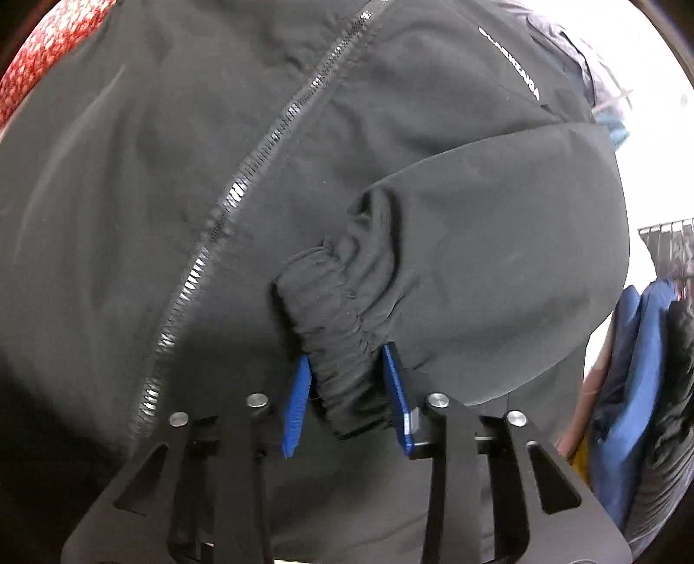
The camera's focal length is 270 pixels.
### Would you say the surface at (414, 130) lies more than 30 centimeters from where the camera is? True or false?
False

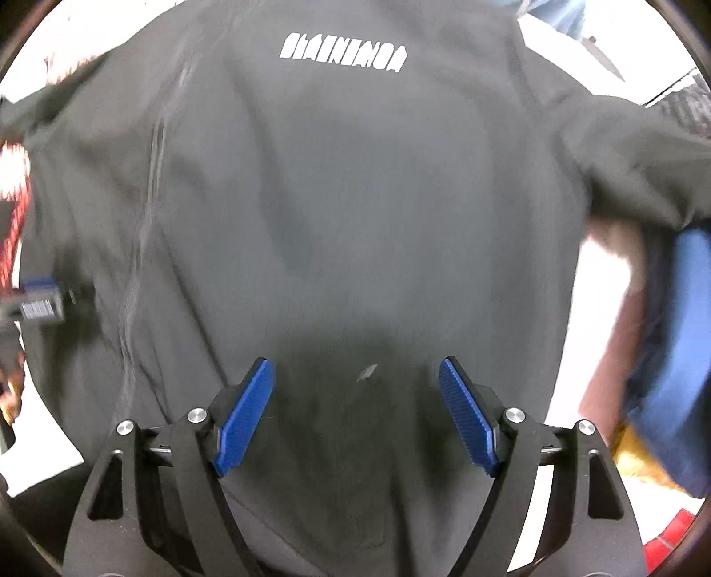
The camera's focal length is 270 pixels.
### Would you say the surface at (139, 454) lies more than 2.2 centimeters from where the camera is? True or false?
True

